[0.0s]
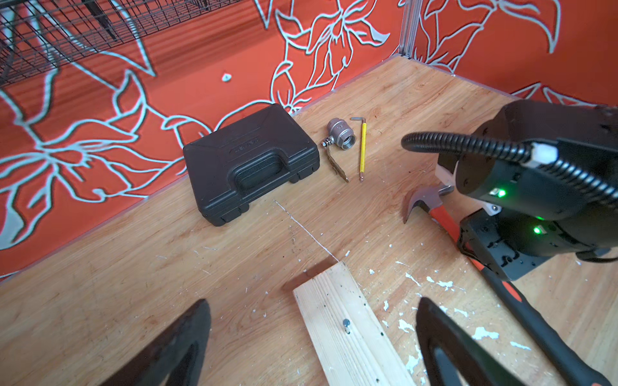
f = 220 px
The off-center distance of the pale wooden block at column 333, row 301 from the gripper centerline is 27 millimeters to the right.
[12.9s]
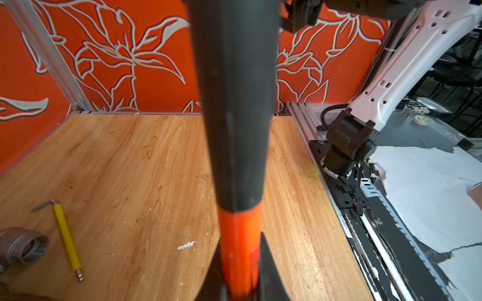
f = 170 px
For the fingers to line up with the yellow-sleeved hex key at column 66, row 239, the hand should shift 297 millimeters to the left.
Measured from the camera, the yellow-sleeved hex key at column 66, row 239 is 283 millimeters away.
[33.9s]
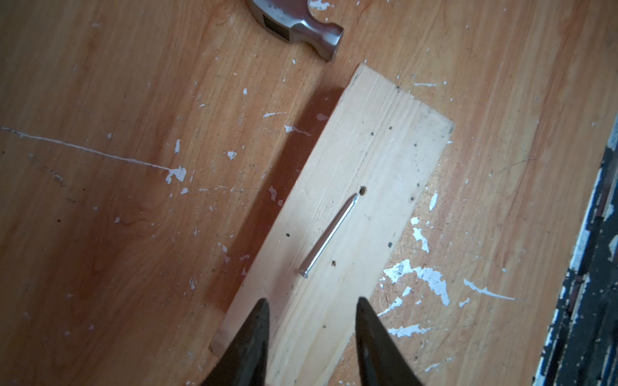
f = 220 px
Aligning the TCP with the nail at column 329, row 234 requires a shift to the right.
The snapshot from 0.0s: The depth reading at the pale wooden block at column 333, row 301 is 273 millimeters.
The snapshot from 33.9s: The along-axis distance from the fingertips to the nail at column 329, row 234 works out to 50 millimeters.
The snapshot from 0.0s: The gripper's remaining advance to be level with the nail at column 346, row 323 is 85 millimeters.
